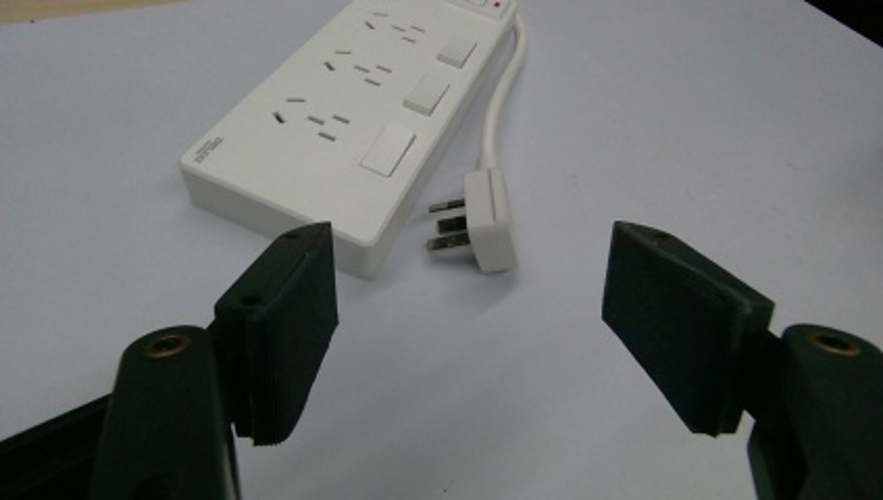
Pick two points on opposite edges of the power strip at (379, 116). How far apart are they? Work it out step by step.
Actual size ~ 9.0 cm
Edges: (283, 63), (441, 151)
Size in the image = sqrt((441 - 283)**2 + (151 - 63)**2) = 181 px
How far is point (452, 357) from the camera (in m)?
0.172
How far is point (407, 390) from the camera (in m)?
0.163
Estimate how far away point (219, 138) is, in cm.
18.5
